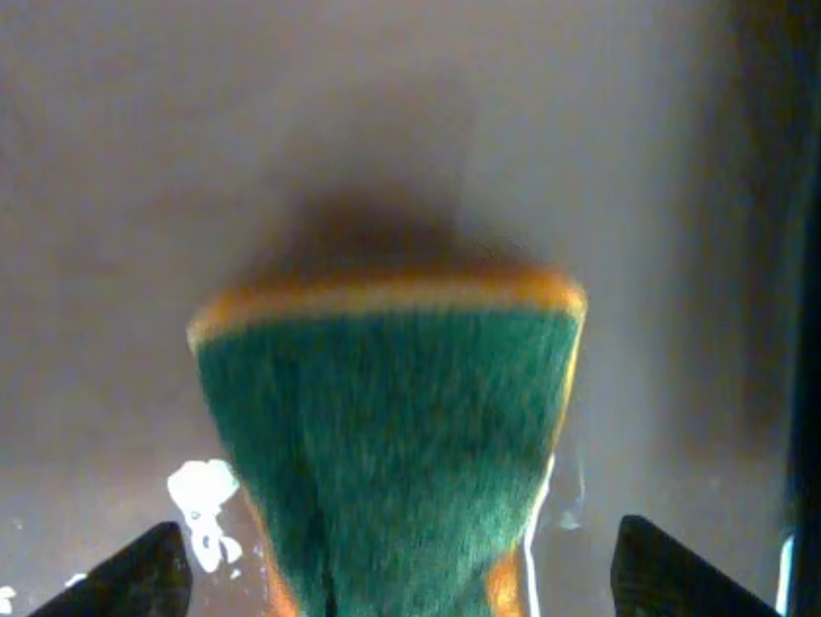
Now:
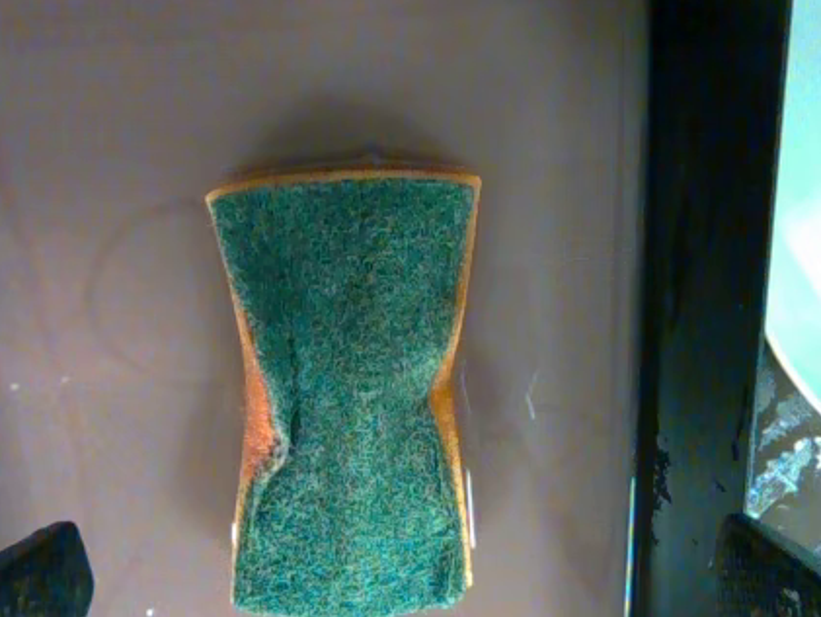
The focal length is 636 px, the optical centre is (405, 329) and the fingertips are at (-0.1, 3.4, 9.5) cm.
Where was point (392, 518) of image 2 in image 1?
out of view
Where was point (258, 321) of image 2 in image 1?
[270, 502]
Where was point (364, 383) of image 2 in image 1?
[417, 600]
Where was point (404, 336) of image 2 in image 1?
[472, 528]
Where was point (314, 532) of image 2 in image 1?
out of view
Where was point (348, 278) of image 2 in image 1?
[394, 455]
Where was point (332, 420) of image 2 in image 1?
out of view
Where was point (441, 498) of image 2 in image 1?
out of view
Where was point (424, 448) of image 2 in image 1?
out of view
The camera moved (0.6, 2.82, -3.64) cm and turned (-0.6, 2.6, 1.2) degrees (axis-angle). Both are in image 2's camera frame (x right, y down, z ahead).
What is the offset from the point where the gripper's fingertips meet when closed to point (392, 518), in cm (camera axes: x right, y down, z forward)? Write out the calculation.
Match in image 1: out of view, so can't triangulate
Depth by eye ≈ 13.2 cm
Right of the camera = (x - centre x) × depth / focal length = (392 - 405) × 13.2 / 636 = -0.3 cm
Down from the camera = (y - centre y) × depth / focal length = (518 - 329) × 13.2 / 636 = 3.9 cm
From the fingertips = (right, down, depth) - fingertips = (-0.3, 3.9, 13.2) - (-0.1, 3.4, 9.5) = (-0.2, 0.5, 3.7) cm
Is that point where the fingertips would close? no
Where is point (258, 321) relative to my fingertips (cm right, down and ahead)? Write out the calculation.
Match in image 1: (270, 502)
Lens distortion: small
Corrected for the turn = (270, 502) rotated by (0.6, -2.6, -1.2) degrees = (244, 500)
Shift in y = 500 - 321 = 179 px
Pixels from centre = 500 - 329 = 171 px
Depth = (focal length × move down - pixels from centre × move ahead) / shift = (636 × 2.82 - 171 × (-3.64)) / 179 = (1793.52 - (-622.44)) / 179 = 2415.96 / 179 = 13.5 cm
Right of the camera = (x - centre x) × depth / focal length = (258 - 405) × 13.5 / 636 = -3.1 cm
Down from the camera = (y - centre y) × depth / focal length = (321 - 329) × 13.5 / 636 = -0.2 cm
From the fingertips = (right, down, depth) - fingertips = (-3.1, -0.2, 13.5) - (-0.1, 3.4, 9.5) = (-3.0, -3.6, 4.0) cm
Is that point where the fingertips would close? no
